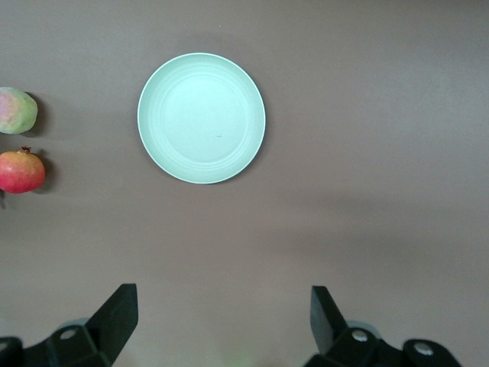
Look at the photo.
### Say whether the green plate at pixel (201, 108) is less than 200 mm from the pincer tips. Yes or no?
No.

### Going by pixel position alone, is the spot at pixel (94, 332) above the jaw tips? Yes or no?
No.

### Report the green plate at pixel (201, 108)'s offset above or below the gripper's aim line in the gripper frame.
153 mm up.

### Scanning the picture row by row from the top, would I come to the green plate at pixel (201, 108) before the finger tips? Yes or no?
Yes.

